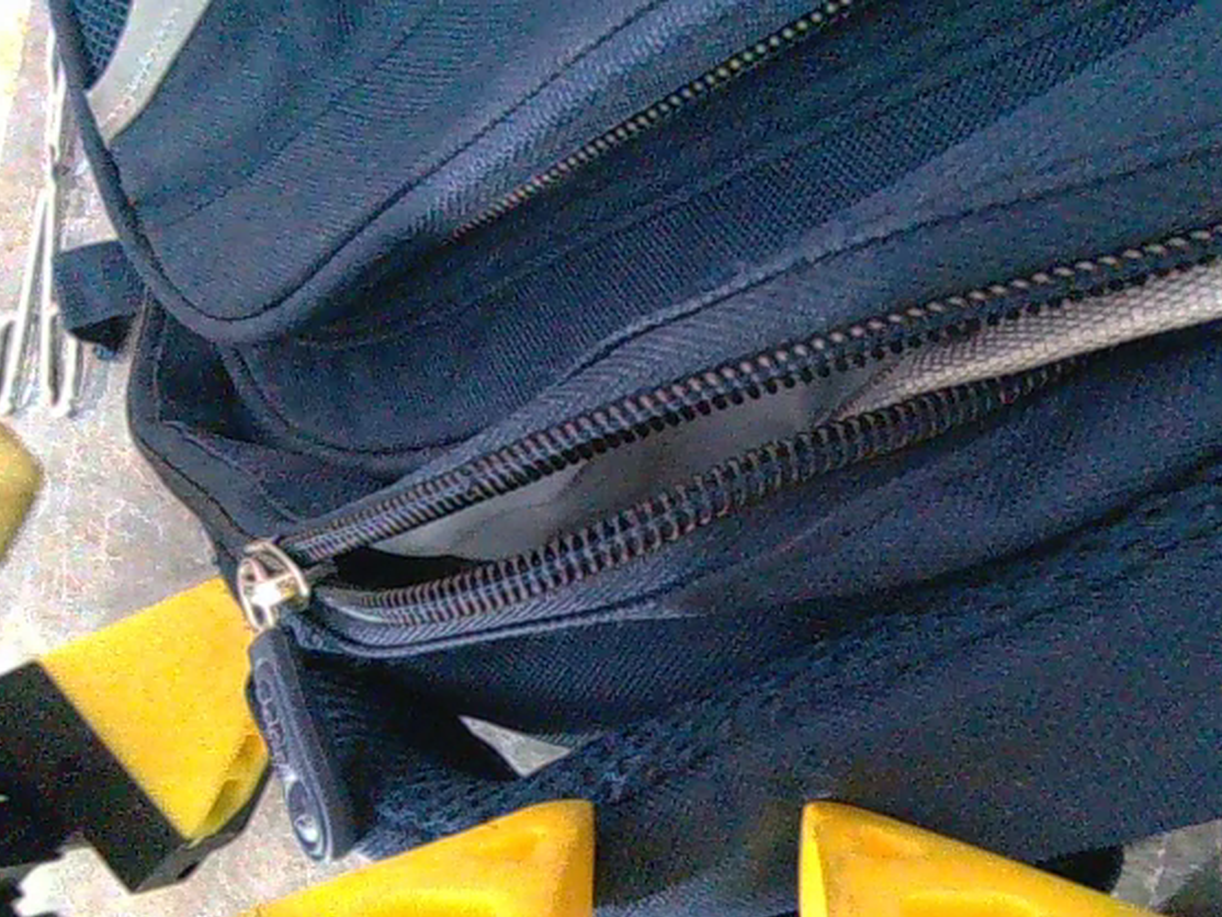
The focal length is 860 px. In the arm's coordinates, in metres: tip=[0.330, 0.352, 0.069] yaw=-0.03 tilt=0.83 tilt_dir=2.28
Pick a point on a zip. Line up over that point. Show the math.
Zip: pixel (275, 586)
Where the gripper would land: (701, 842)
Offset right in the picture ≈ -0.052 m
Offset up in the picture ≈ 0.028 m
Picture right, in the arm's axes = (cos(yaw), sin(yaw)) = (cos(-0.03), sin(-0.03)) = (1.000, -0.030)
Picture up, in the arm's axes = (-sin(yaw), cos(yaw)) = (0.030, 1.000)
Move = offset right · picture right + offset up · picture up = -0.052 · (1.000, -0.030) + 0.028 · (0.030, 1.000) = (-0.051, 0.030) m
Target = tip + move = (0.330, 0.352) + (-0.051, 0.030) = (0.279, 0.382) m
Length of the move = √((-0.051)² + 0.030²) = 0.059 m
Lined up before the move (within 0.02 m)? 0.059 ≥ 0.02, so no
